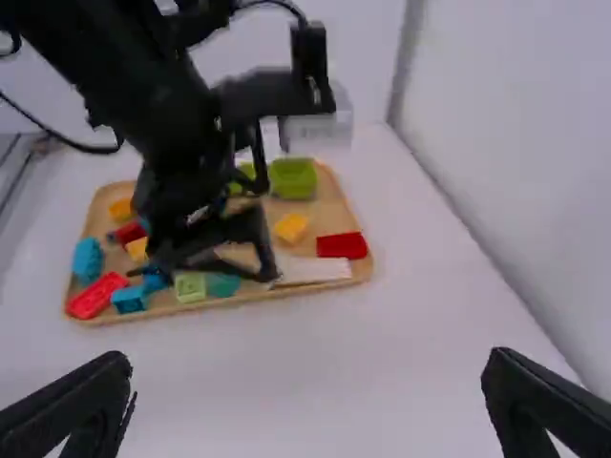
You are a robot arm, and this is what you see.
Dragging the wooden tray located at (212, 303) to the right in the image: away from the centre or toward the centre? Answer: toward the centre
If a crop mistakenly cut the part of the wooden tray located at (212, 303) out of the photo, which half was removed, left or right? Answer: left
